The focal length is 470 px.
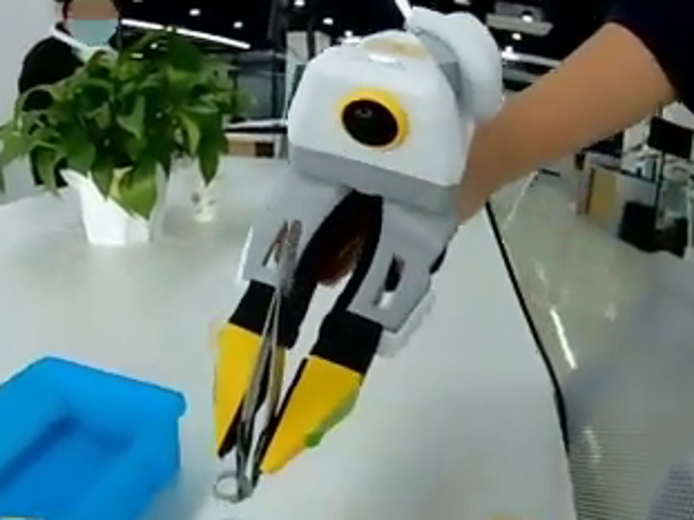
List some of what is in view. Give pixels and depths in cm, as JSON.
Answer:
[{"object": "tweezers", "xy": [257, 384], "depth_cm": 16.6}]

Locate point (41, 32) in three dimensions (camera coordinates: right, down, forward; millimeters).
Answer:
(-2061, -1729, 2568)

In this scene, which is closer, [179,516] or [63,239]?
[179,516]

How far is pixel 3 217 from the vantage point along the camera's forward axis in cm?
84.8

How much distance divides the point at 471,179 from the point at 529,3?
5.74 meters

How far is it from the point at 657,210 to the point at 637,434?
214.86 inches

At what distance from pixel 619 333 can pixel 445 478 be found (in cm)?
20.2

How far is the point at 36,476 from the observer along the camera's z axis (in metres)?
0.22

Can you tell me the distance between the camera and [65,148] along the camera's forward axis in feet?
1.79

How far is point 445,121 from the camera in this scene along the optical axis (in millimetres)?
174

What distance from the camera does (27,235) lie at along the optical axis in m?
0.72

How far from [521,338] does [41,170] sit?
69.1cm

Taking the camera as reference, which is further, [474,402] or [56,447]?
[474,402]

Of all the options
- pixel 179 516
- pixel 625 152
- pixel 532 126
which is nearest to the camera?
pixel 179 516

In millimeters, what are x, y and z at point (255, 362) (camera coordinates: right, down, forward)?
(-34, 38, 170)

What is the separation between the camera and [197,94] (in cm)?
63.0

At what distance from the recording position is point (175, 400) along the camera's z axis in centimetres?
25.3

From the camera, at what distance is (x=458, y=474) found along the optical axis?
11.38 inches
